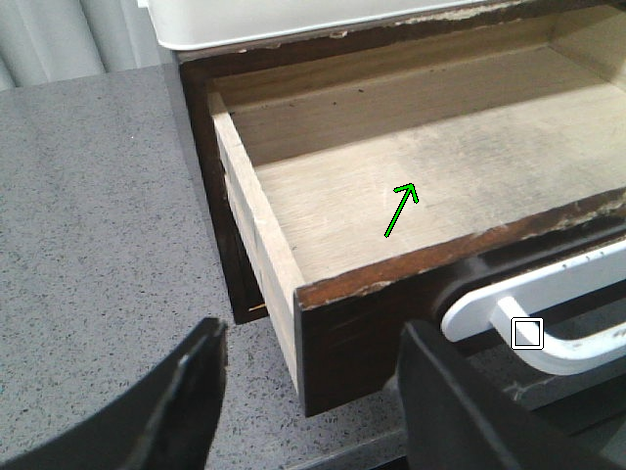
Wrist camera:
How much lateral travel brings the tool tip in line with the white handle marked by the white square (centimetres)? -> Approximately 7.8 cm right.
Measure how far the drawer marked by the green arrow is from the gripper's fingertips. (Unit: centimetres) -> Around 20.6 cm to the drawer marked by the green arrow.
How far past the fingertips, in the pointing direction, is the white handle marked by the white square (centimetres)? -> Around 5.0 cm to go.
